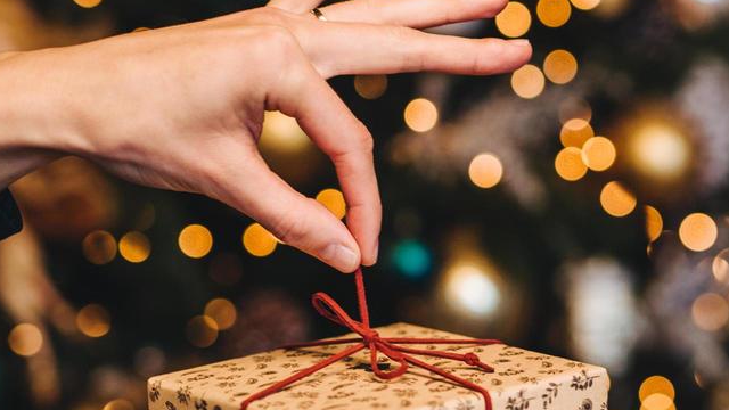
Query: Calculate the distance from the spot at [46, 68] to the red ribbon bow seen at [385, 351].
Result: approx 14.8 cm
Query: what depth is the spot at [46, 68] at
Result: The spot at [46, 68] sits about 63.7 cm away.
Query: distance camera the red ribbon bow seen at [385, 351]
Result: It's 71.1 cm away.
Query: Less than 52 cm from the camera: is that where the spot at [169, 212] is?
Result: no
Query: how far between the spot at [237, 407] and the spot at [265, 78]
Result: Around 11.1 cm, point to point.
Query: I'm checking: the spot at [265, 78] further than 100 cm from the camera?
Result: no
